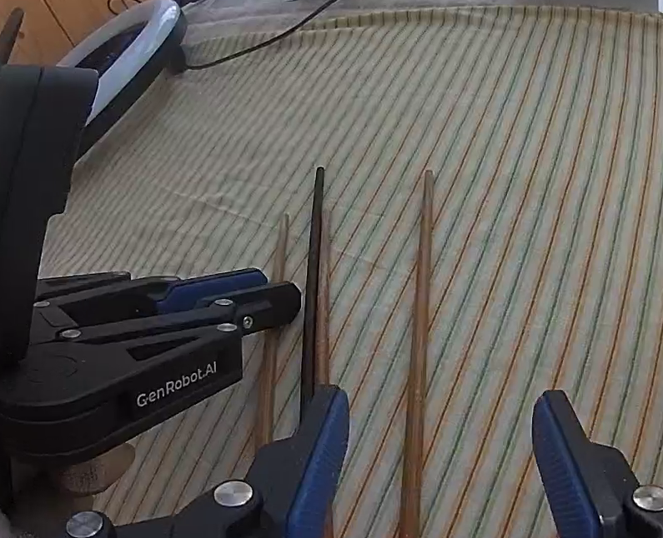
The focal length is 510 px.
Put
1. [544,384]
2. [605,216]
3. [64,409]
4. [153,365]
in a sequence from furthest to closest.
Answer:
[605,216] → [544,384] → [153,365] → [64,409]

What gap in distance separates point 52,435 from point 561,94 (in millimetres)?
290

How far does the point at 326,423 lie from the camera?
10.5 centimetres

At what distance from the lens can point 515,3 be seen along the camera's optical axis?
12.96 inches

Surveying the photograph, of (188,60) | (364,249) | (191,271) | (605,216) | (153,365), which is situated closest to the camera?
(153,365)

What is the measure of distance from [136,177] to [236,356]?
0.781 ft

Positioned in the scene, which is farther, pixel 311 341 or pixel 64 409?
pixel 311 341

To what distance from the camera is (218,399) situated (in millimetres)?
229

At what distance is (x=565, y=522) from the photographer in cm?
7.9

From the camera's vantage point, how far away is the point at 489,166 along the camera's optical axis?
251 mm

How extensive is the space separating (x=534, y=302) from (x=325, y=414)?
130 mm

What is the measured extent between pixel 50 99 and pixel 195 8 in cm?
48.4

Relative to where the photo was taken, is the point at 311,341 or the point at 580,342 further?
the point at 311,341

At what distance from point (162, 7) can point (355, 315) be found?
35.8 centimetres

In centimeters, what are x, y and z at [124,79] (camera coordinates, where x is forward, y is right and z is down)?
(35.2, -16.3, -14.0)

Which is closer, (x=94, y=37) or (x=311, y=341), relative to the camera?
(x=311, y=341)

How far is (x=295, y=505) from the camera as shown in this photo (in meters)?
0.080

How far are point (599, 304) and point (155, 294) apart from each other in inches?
7.38

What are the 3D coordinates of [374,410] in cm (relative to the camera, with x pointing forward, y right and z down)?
(20.3, 1.6, 5.7)

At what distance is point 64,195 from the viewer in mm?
121

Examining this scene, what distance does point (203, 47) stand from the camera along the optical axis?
0.420 meters

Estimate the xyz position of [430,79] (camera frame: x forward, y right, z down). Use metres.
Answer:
(0.304, 0.059, -0.119)

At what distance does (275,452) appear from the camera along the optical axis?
96 millimetres
